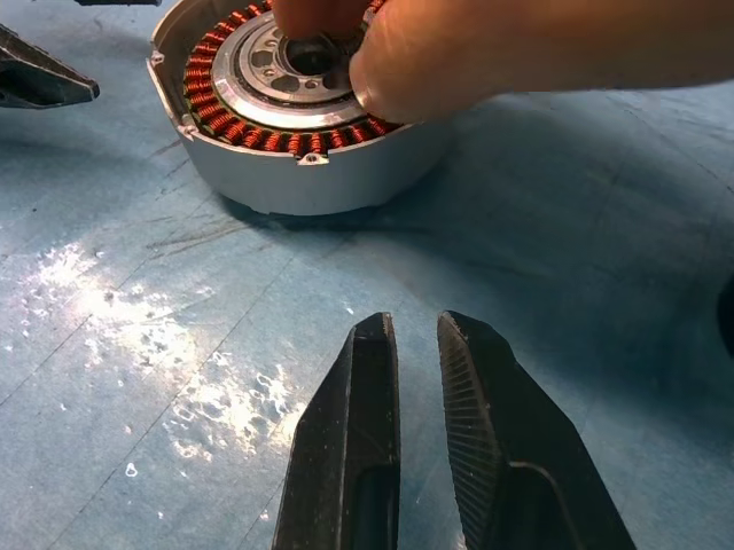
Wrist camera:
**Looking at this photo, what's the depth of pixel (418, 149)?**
12.7 cm

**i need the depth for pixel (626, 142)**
15.2 cm

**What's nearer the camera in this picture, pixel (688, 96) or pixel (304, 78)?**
Pixel (304, 78)

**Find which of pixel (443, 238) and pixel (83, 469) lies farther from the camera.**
Pixel (443, 238)

